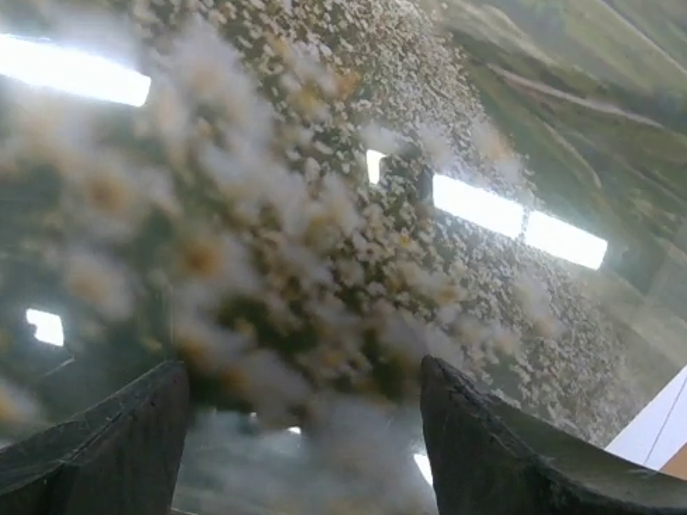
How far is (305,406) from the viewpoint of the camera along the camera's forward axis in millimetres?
153

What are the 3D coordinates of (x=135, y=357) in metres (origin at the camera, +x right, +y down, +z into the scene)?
(-0.051, 0.024, 0.146)

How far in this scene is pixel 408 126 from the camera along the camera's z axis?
0.456 feet

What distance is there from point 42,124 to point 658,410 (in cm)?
16.6

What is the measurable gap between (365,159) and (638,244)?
69 mm

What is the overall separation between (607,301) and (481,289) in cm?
3.2

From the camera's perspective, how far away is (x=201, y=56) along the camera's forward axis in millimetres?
132

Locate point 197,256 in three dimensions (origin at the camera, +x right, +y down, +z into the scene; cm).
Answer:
(-3.5, 0.0, 14.2)

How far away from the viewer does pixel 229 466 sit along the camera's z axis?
0.15 metres

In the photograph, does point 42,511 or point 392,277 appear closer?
point 42,511

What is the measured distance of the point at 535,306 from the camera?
0.496 ft

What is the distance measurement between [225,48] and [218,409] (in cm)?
8.6

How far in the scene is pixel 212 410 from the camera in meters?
0.15

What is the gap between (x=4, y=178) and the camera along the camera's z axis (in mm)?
134

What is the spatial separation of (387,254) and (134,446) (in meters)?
0.07

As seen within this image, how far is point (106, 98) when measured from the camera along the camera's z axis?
0.13m

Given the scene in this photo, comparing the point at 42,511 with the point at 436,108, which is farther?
the point at 436,108

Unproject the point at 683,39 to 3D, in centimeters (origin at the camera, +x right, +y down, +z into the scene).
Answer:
(7.5, -4.8, 14.0)

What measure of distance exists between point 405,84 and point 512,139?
0.090ft

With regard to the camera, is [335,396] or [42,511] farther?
[335,396]

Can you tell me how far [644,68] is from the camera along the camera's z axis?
0.461 feet
